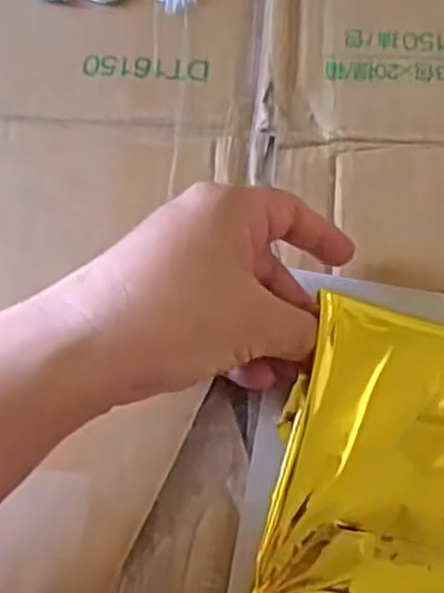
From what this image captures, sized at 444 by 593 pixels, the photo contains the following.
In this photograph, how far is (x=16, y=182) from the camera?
38.0 cm

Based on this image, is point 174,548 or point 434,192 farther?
point 434,192

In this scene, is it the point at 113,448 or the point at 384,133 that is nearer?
the point at 113,448

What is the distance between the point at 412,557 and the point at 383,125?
0.202m

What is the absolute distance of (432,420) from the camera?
31.4cm

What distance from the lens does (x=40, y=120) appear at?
0.395 m

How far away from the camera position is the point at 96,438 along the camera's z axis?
1.086ft

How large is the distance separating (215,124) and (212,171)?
0.088ft

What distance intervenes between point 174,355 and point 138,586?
0.378ft

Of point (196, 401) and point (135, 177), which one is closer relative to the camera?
point (196, 401)

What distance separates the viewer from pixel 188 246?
0.874 ft

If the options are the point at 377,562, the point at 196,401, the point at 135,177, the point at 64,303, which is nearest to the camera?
the point at 64,303

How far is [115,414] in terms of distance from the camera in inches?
13.08

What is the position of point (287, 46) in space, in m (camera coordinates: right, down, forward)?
(0.033, -0.127, 0.403)

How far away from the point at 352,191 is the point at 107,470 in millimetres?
170

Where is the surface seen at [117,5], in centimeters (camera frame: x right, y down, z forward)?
(-5.4, -15.2, 41.9)

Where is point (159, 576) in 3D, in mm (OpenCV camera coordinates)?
(-25, 115, 312)

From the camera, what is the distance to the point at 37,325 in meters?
0.243

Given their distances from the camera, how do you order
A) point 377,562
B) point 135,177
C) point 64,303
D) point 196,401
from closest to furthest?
1. point 64,303
2. point 377,562
3. point 196,401
4. point 135,177

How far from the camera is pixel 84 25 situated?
0.414 m

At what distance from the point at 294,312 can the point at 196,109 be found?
0.144 m

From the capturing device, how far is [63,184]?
37.7 centimetres

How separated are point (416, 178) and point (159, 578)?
0.705 feet
